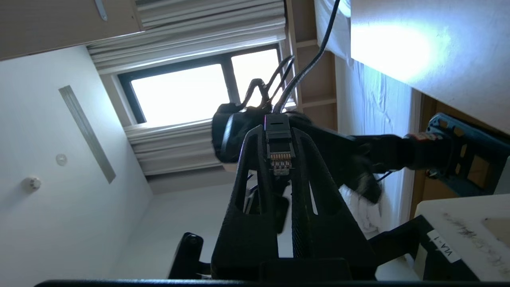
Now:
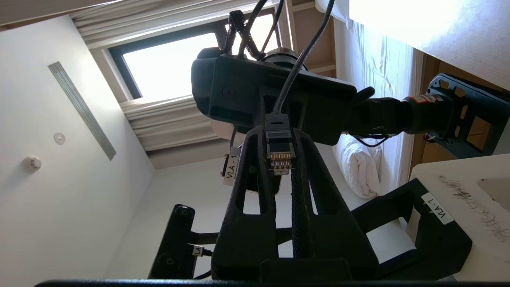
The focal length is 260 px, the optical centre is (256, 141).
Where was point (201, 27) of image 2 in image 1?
[208, 58]
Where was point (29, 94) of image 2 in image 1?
[37, 115]
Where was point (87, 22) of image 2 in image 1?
[100, 50]
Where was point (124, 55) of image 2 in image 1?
[132, 81]
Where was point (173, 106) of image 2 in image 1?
[176, 132]
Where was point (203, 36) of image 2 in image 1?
[209, 66]
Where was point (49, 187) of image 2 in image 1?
[45, 209]
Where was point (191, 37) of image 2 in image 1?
[198, 67]
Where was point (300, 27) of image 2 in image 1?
[303, 62]
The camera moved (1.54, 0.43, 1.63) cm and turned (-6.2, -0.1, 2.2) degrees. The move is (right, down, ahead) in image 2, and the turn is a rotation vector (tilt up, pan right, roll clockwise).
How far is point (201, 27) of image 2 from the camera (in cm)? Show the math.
Match in image 1: (208, 58)
Lens distortion: small
Corrected for the turn = (208, 58) rotated by (6.2, 0.1, -2.2) degrees = (203, 28)
Parallax in x = 203 - 201 = 2 px, too small to triangulate
Estimated depth: about 250.9 cm
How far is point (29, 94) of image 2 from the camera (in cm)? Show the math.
Match in image 1: (37, 115)
Lens distortion: small
Corrected for the turn = (37, 115) rotated by (6.2, 0.1, -2.2) degrees = (33, 95)
Parallax in x = 33 - 29 = 4 px, too small to triangulate
Estimated depth: about 180.1 cm
